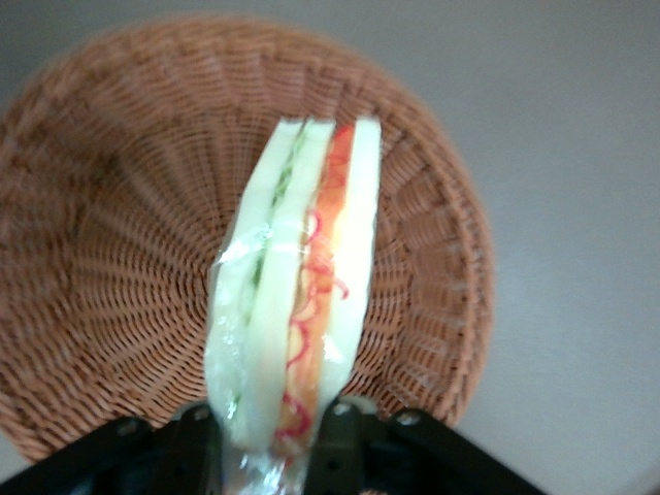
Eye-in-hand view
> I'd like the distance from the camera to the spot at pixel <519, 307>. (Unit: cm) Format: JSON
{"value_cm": 28}
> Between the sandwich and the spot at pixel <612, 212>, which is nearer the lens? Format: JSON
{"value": "sandwich"}
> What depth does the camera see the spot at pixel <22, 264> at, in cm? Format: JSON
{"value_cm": 23}
